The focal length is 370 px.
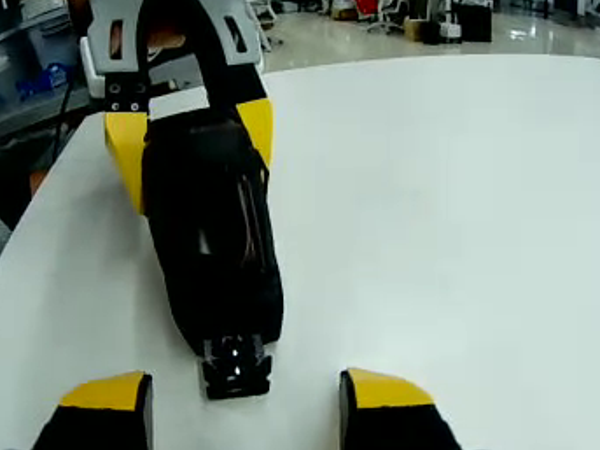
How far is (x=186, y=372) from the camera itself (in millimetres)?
142

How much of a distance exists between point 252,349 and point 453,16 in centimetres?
496.2

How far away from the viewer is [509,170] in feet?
0.829

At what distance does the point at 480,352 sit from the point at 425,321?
0.030 meters

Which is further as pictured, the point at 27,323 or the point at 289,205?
the point at 289,205

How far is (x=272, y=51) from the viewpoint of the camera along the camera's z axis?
379.2cm

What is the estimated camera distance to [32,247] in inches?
8.32

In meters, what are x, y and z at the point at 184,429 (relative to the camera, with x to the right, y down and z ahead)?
(-0.041, 0.079, 0.121)

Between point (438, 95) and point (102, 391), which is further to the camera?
point (438, 95)

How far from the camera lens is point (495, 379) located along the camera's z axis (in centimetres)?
12.9

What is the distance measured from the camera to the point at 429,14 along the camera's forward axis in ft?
12.874

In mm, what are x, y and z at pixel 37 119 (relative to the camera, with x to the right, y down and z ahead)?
(-725, -288, 810)

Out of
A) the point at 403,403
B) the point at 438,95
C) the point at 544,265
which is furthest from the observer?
the point at 438,95

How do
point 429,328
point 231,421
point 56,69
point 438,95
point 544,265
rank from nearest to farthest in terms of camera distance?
1. point 231,421
2. point 429,328
3. point 544,265
4. point 438,95
5. point 56,69

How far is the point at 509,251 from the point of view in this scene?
0.612 feet

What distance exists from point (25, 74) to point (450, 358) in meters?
1.330

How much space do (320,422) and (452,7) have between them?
16.351 ft

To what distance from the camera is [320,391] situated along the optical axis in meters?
0.134

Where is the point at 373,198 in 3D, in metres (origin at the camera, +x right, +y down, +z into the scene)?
(0.048, -0.016, 0.235)

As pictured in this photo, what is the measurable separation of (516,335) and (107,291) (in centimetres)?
20.8

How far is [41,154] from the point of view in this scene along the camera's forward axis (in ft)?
3.658

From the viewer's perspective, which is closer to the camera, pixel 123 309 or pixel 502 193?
pixel 123 309

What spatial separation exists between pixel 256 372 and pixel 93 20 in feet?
0.611
